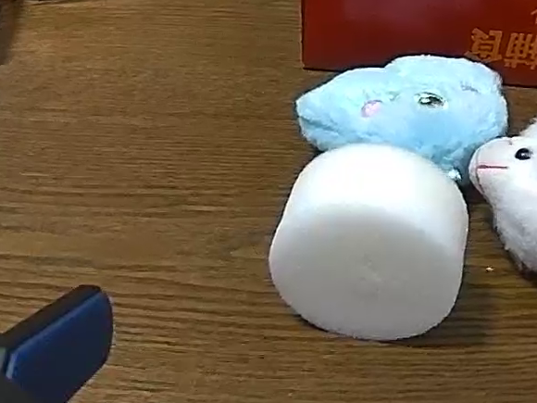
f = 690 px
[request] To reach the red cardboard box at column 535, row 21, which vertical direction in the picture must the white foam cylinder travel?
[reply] up
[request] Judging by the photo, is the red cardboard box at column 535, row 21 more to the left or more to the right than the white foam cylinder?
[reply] right
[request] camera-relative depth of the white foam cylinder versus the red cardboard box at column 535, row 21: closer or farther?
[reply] closer
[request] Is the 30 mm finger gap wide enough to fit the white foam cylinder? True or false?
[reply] false
